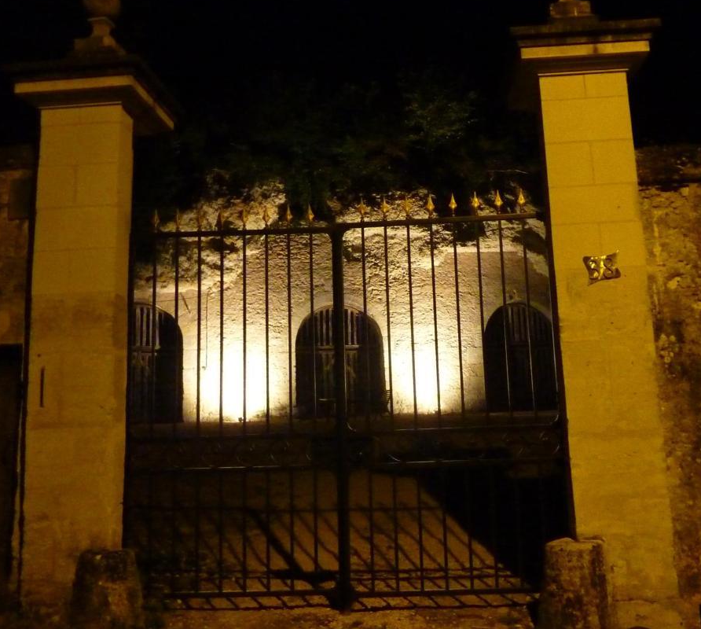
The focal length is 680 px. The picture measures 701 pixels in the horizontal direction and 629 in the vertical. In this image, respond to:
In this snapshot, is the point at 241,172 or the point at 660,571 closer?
the point at 660,571

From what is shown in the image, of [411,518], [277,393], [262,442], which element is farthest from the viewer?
[277,393]

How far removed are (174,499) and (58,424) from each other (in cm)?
84

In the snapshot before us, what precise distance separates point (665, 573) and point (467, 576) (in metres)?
1.20

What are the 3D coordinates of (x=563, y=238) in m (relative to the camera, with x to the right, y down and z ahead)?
(1.27, -0.45, 4.08)

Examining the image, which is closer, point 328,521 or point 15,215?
point 15,215

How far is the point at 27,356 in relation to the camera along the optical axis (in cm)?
432

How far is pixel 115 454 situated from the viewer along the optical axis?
165 inches

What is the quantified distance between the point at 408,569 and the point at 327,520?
225cm

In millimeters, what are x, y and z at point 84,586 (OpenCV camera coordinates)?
(-1534, 1566, 3973)

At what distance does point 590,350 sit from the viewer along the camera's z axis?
13.1 ft

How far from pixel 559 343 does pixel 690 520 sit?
1.26 metres

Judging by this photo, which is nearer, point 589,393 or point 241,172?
point 589,393

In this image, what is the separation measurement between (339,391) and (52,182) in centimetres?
230

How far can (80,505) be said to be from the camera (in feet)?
13.5

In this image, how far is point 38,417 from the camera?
4211mm

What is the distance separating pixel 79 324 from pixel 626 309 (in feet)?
10.8

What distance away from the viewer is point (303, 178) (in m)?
12.2

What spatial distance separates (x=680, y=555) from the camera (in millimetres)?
3945

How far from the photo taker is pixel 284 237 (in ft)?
40.4

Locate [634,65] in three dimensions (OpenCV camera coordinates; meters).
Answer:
(1.80, -1.57, 4.28)

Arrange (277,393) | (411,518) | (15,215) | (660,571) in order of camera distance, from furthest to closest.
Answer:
(277,393) → (411,518) → (15,215) → (660,571)

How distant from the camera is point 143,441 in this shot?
441cm
